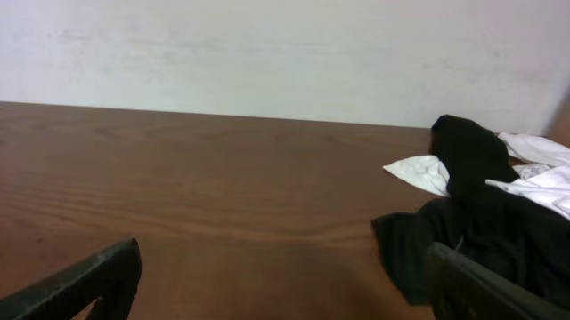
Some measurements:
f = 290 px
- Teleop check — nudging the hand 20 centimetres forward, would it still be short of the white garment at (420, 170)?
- Yep.
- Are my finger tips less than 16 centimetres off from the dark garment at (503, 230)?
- Nope.
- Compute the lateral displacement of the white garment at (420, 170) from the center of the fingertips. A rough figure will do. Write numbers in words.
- Right by twenty-two centimetres.
